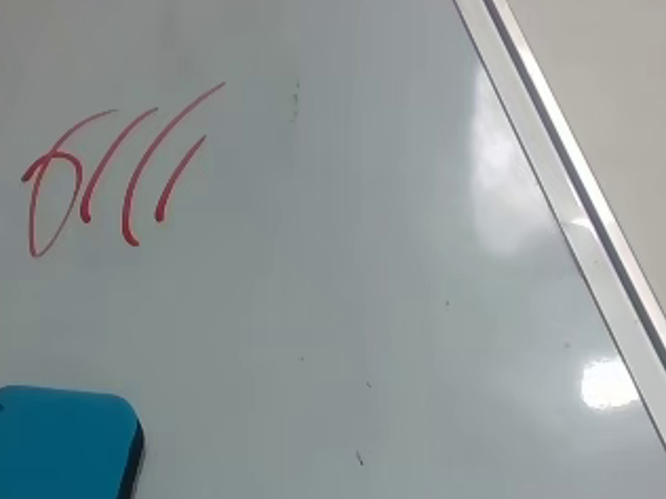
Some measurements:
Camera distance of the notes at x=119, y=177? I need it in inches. 18.8 in.
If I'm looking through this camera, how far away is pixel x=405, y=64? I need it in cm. 50.4 cm.
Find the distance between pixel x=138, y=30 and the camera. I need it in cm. 53.1 cm.
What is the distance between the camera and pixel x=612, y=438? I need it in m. 0.391 m.
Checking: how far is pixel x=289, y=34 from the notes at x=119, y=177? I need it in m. 0.097 m.
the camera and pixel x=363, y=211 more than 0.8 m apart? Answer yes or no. No.
